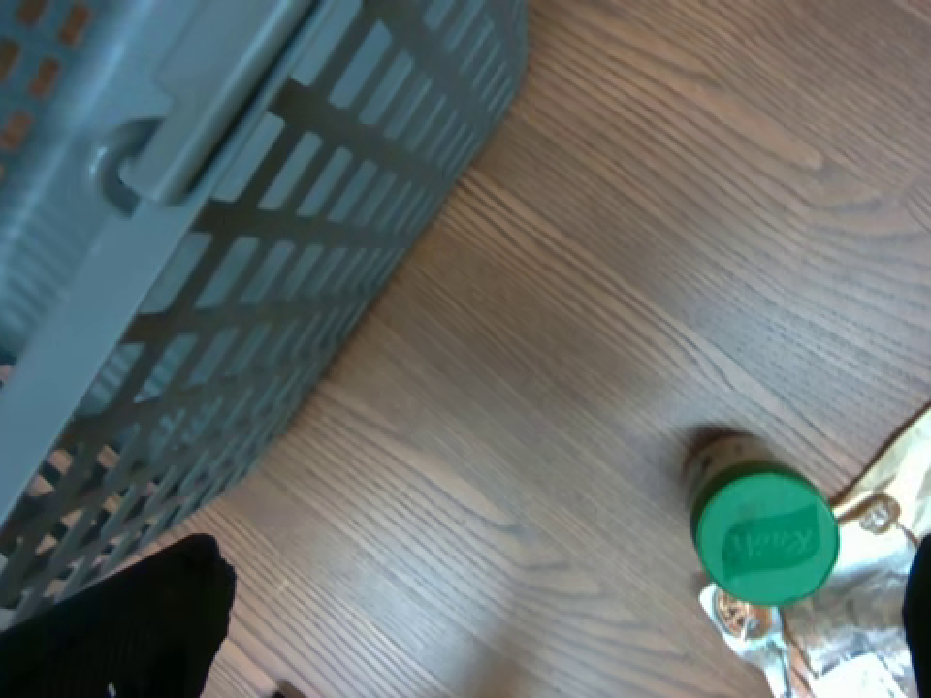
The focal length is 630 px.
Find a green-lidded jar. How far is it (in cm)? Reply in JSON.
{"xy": [761, 514], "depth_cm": 30.0}
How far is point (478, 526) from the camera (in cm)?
40.8
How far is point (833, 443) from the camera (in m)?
0.372
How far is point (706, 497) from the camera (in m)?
0.311
